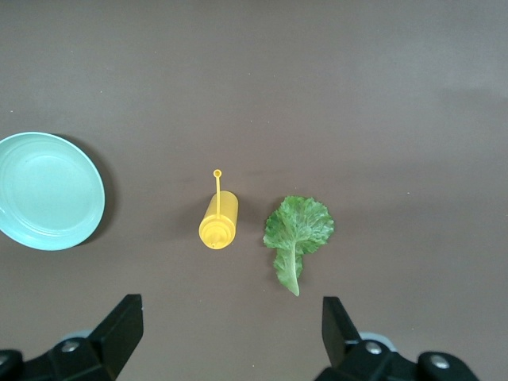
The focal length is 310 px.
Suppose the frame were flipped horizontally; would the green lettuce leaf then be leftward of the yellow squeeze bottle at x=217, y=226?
Yes
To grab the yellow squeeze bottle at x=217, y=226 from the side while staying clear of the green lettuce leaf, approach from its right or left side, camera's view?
Left
